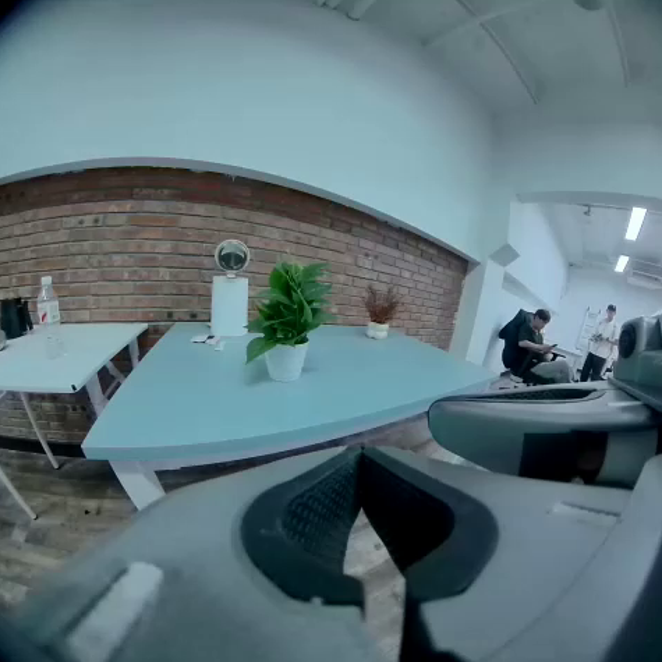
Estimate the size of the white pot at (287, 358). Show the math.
True span: about 7.7 cm
Opposite edges: (268, 364), (303, 362)
Span in pixels = sqrt((303 - 268)^2 + (364 - 362)^2) = 35 px
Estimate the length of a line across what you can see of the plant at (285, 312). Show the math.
True span: about 14.6 cm
Opposite edges: (258, 312), (326, 312)
Span in pixels = 326 - 258 = 68 px
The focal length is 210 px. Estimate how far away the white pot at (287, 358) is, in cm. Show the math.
Distance from the camera = focal length * true span / span in pixels = 210 * 7.7 / 35 = 46.2 cm
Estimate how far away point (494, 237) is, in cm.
149.1
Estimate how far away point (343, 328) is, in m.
1.12
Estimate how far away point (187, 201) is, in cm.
62.8
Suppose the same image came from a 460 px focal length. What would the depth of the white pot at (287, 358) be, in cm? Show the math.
Distance from the camera = focal length * true span / span in pixels = 460 * 7.7 / 35 = 101.2 cm
